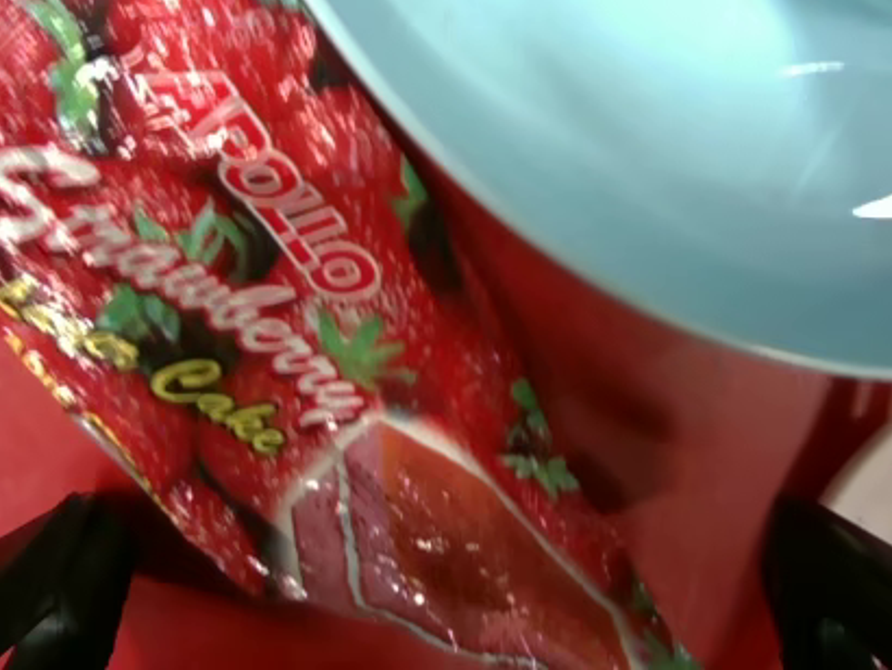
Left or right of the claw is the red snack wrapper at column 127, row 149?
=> left
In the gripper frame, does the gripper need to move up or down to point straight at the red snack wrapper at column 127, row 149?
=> up
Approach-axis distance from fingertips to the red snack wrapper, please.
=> 0.7cm
